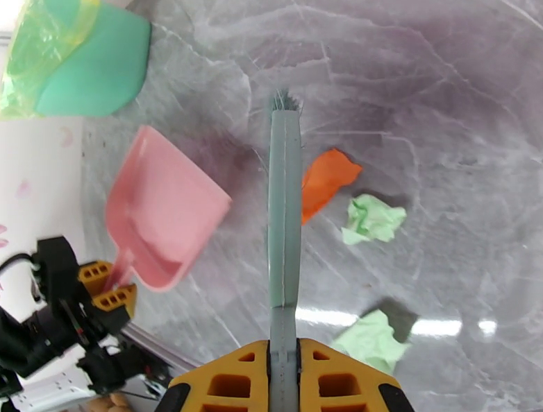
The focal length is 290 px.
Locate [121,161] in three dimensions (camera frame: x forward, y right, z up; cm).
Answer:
(48.0, -27.6, 8.1)

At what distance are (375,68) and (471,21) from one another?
113 mm

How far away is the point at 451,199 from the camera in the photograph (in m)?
0.203

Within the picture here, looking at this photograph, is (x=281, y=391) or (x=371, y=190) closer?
(x=281, y=391)

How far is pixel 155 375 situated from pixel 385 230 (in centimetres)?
51.2

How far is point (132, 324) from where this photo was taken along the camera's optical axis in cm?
51.4

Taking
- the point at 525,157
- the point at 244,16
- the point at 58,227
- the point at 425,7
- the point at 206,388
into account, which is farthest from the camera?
the point at 58,227

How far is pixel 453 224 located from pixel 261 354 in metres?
0.197

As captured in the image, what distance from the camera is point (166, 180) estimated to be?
0.914 feet

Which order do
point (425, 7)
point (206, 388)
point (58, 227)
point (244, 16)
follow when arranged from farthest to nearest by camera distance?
point (58, 227) > point (244, 16) > point (425, 7) > point (206, 388)

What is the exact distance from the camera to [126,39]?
1.228 ft

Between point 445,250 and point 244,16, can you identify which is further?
point 244,16

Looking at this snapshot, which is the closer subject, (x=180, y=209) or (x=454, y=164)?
(x=454, y=164)

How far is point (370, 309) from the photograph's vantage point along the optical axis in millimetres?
247

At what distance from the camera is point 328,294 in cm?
27.0

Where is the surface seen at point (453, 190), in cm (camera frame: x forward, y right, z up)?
(20.2, 14.6, 1.2)

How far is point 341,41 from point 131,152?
0.247 meters

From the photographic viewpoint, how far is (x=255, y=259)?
0.317 m

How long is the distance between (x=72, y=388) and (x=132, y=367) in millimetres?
150

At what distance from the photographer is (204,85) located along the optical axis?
34.8 centimetres

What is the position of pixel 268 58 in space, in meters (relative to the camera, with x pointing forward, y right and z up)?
(0.292, -0.004, 0.161)

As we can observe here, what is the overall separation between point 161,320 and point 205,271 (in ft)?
0.554

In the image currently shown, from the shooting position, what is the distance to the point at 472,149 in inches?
7.45
